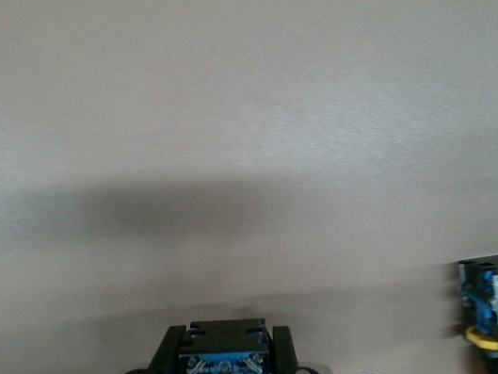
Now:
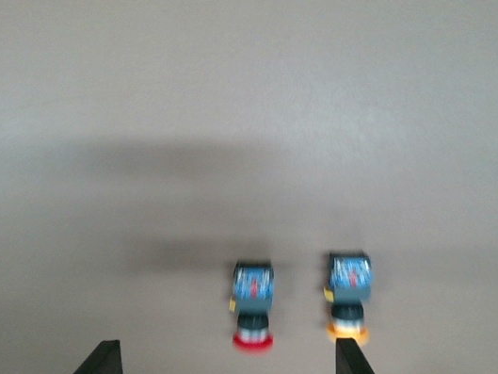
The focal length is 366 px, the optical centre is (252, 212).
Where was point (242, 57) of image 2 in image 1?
out of view
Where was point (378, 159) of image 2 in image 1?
out of view
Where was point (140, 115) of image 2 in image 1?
[87, 65]
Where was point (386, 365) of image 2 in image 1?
out of view
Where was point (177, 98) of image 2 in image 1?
[150, 25]
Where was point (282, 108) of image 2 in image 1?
[342, 16]
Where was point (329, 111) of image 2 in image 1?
[427, 9]
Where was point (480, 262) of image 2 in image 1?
out of view
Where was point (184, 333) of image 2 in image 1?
out of view
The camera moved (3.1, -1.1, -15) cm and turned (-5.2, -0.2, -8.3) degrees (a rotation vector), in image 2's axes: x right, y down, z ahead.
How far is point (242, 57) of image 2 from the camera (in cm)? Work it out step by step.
Same point in image 1: out of view, so can't triangulate
Depth by eye ≈ 30.4 cm
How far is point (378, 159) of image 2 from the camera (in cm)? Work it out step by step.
Same point in image 1: out of view, so can't triangulate
Depth by eye ≈ 31.9 cm
